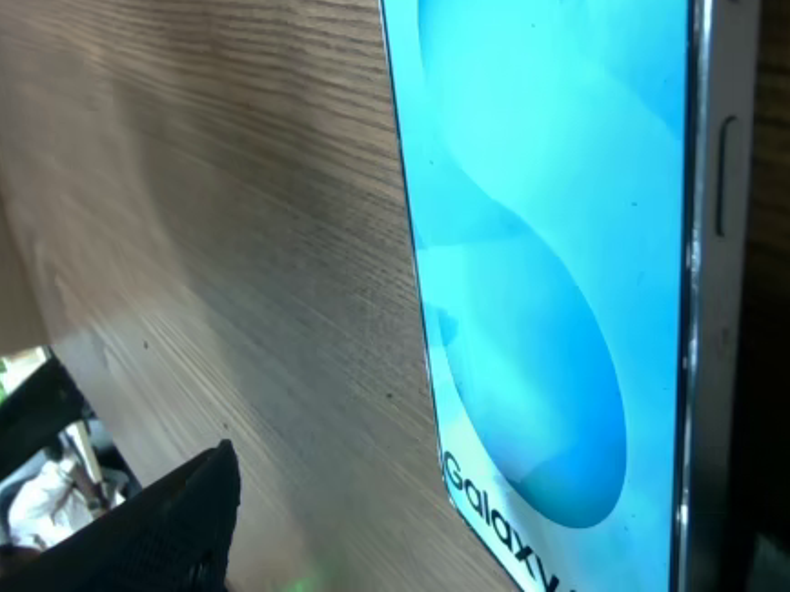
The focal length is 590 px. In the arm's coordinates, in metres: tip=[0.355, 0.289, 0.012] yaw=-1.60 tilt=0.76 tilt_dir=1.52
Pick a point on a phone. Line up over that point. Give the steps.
Phone: pixel (574, 39)
Spot straight below the gripper: (509, 438)
Error right in the picture ≈ 0.009 m
Error up in the picture ≈ 0.066 m
Picture right, in the arm's axes = (cos(yaw), sin(yaw)) = (cos(-1.60), sin(-1.60)) = (-0.029, -1.000)
Picture up, in the arm's axes = (-sin(yaw), cos(yaw)) = (1.000, -0.029)
Move = error right × picture right + error up × picture up = 0.009 × (-0.029, -1.000) + 0.066 × (1.000, -0.029) = (0.066, -0.011) m
Target = tip + move = (0.355, 0.289) + (0.066, -0.011) = (0.421, 0.278) m
Length of the move = √(0.066² + (-0.011)²) = 0.067 m
Already lined up (within 0.02 m)? 0.067 ≥ 0.02, so no
